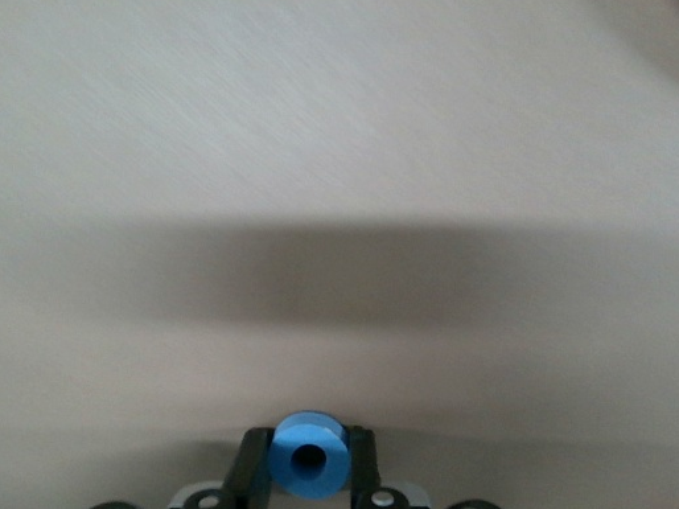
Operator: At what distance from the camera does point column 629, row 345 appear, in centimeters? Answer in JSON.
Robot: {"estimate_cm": 15.8}
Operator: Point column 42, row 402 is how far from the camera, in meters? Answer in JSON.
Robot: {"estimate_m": 0.156}
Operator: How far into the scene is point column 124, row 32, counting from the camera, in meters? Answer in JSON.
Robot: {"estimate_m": 0.142}
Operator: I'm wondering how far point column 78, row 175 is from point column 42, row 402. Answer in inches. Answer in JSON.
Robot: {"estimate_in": 2.8}
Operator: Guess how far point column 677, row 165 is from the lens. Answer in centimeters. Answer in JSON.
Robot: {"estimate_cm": 15.1}
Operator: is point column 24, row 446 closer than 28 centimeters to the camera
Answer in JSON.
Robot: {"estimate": true}
